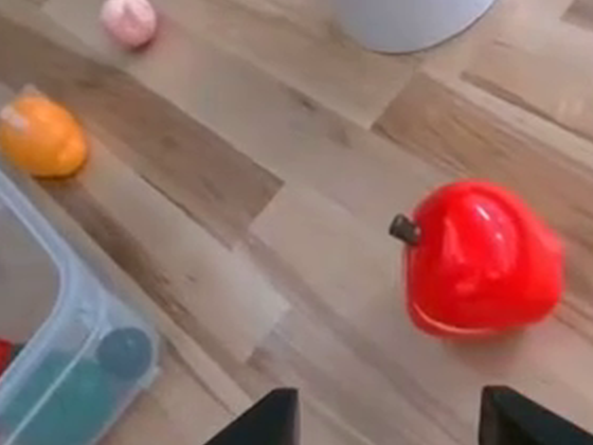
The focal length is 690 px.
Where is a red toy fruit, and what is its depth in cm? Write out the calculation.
Pixel: (481, 246)
Opposite edges: (463, 180), (497, 331)
Apparent span = sqrt((497 - 463)^2 + (331 - 180)^2) = 155 px
Real span: about 5.5 cm
Depth = focal length * real span / apparent span = 690 * 5.5 / 155 = 24.5 cm
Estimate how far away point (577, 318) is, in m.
0.264
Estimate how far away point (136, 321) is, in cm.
31.8
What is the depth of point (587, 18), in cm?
30.9
